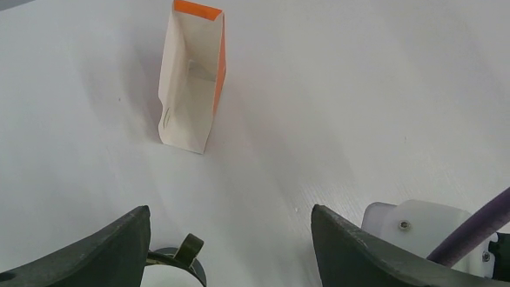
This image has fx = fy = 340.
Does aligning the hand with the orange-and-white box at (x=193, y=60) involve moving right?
No
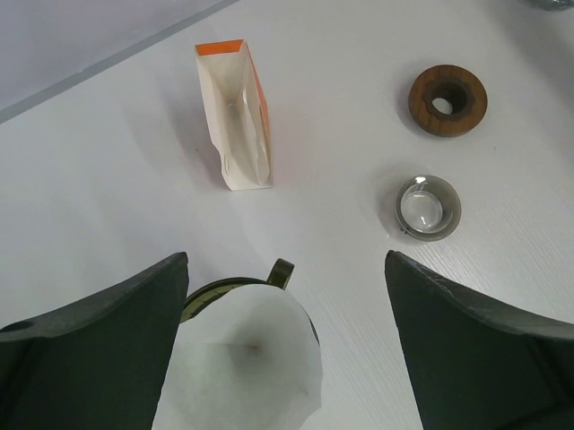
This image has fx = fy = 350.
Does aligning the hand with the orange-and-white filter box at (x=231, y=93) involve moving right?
No
